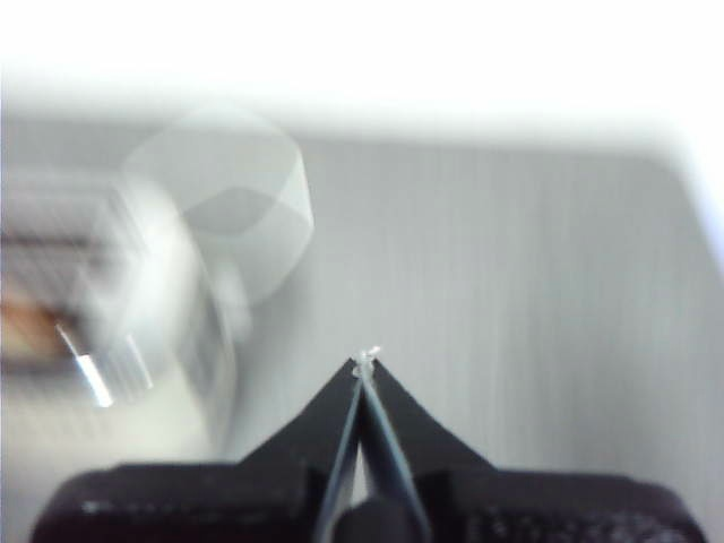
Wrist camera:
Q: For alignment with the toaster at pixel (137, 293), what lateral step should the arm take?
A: Roughly 6.3 in left.
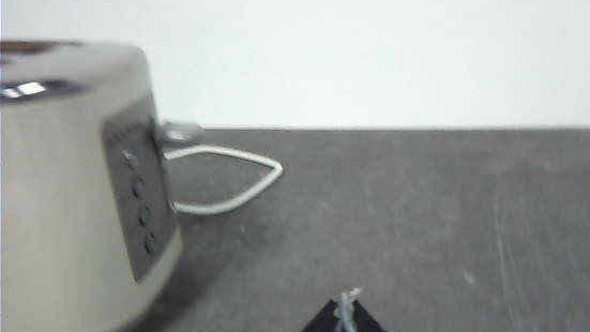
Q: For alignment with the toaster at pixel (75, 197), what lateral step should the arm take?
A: Roughly 5.9 in left.
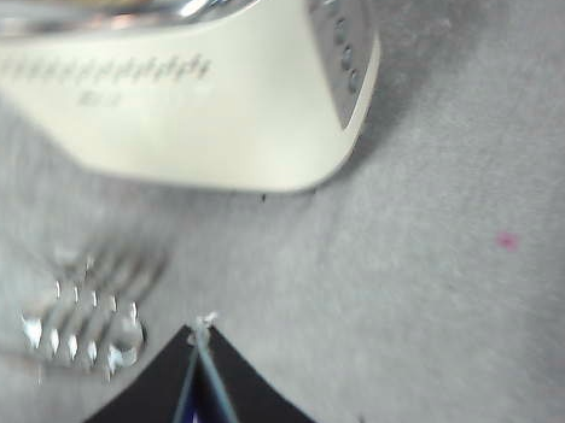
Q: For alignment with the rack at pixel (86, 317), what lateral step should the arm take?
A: Roughly 3.6 in left.
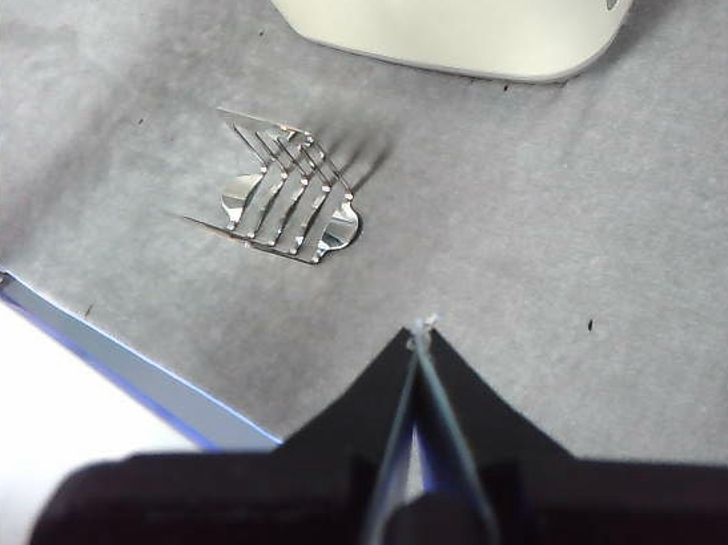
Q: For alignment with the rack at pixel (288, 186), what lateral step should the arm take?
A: Roughly 3.8 in left.
